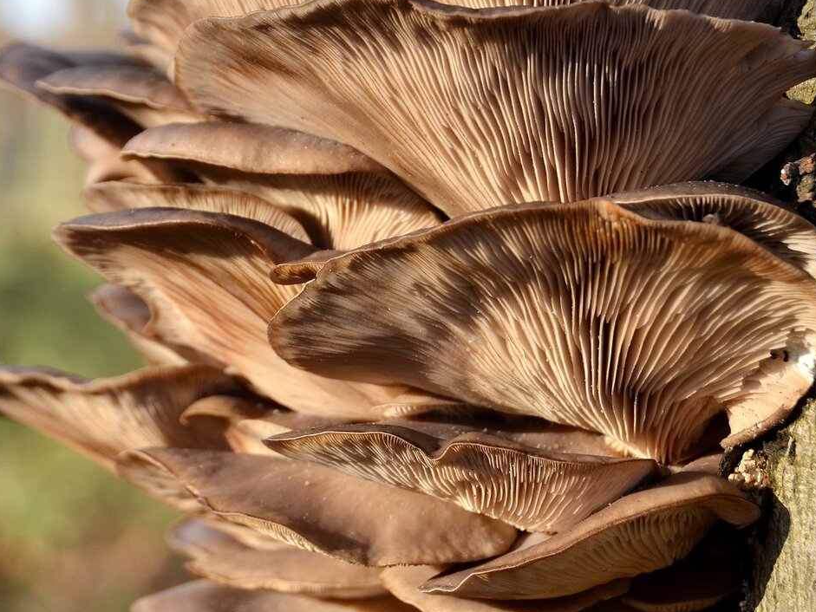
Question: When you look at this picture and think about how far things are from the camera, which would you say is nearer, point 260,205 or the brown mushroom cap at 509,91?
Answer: brown mushroom cap at 509,91

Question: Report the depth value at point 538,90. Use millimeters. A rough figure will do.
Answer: 274

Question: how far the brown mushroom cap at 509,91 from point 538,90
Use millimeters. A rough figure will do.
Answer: 5

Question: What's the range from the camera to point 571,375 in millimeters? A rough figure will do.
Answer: 290

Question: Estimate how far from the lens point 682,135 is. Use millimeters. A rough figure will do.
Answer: 282

